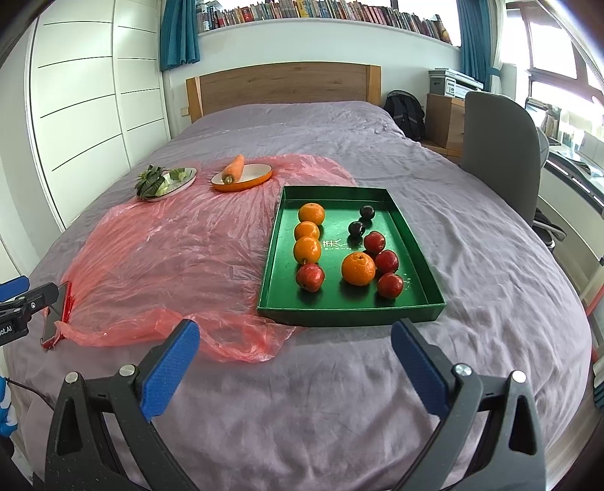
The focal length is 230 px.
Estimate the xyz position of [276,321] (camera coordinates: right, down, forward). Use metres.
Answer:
(-0.020, 0.075, 0.249)

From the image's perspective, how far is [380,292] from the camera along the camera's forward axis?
0.27 metres

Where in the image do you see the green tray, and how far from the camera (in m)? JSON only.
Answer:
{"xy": [351, 315], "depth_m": 0.239}

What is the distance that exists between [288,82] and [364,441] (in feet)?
6.37

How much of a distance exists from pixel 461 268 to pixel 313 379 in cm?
27.9

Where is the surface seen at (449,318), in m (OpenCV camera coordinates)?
(0.192, 0.082, 0.236)

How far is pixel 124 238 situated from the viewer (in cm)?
40.4

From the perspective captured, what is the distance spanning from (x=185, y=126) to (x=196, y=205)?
173.7cm

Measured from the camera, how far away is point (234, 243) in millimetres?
366

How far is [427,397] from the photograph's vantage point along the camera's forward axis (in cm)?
6.4

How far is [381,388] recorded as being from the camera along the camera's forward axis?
0.19 meters

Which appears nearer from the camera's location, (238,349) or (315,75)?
(238,349)

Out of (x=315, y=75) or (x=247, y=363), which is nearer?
(x=247, y=363)

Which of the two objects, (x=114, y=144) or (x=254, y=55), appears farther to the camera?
(x=254, y=55)

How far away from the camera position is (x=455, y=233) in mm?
357

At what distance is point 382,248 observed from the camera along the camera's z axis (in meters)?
0.33

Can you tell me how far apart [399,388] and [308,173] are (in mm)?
496

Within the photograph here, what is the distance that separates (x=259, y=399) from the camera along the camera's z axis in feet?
0.62

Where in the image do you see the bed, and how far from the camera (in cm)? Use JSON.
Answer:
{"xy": [491, 302], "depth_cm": 23.5}
